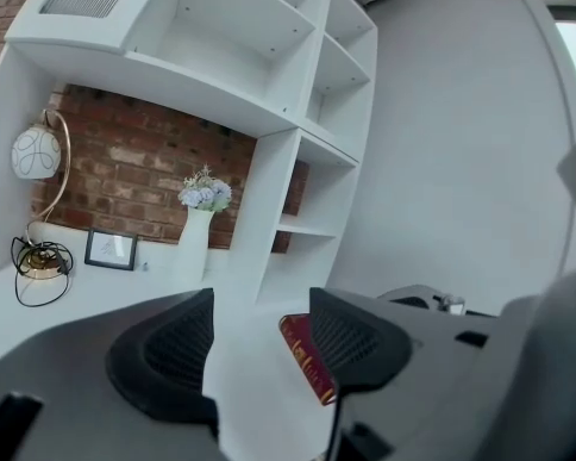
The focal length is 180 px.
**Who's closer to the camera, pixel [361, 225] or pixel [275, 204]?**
pixel [275, 204]

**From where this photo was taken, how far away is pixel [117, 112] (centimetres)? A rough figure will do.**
33

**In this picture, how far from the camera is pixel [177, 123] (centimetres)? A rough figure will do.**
46

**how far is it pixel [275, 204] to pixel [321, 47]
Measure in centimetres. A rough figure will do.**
53

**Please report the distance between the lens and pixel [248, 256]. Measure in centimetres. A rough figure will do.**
53

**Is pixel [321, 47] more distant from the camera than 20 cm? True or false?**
true

